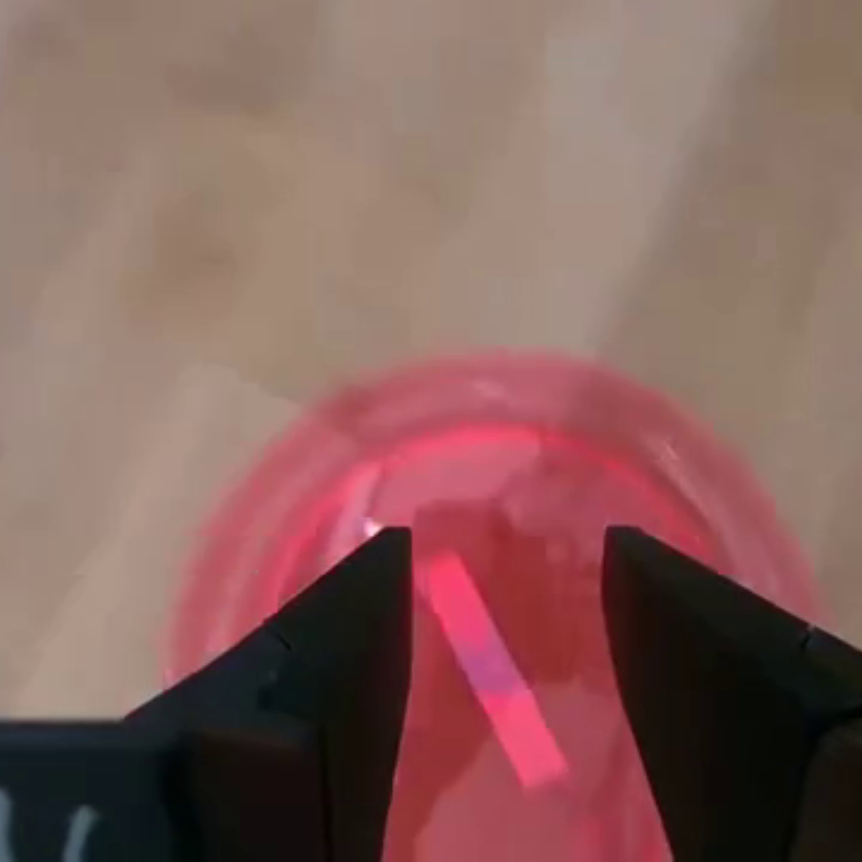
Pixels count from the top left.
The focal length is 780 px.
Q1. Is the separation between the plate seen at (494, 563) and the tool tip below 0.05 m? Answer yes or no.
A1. No.

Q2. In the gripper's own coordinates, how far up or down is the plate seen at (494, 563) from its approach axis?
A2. Down 0.043 m.

